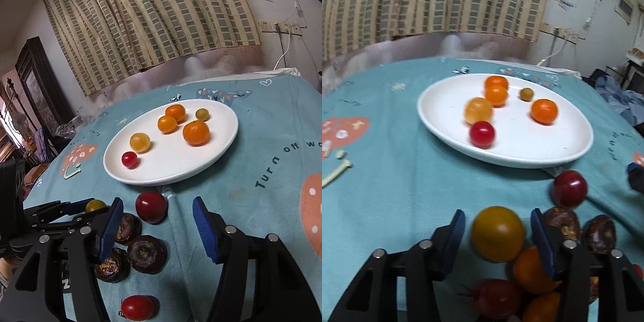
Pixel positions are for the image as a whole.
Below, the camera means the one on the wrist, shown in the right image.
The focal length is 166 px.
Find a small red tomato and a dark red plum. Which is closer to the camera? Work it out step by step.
Small red tomato: pixel (482, 134), depth: about 17.0 cm
Dark red plum: pixel (569, 188), depth: about 14.4 cm
Compare the depths: 14.4 < 17.0
Answer: dark red plum
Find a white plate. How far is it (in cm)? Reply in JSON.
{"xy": [443, 107], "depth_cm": 22.8}
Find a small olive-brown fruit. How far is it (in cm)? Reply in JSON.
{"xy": [526, 94], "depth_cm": 28.6}
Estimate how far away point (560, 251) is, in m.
0.073
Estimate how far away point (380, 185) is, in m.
0.132
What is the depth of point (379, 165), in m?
0.145
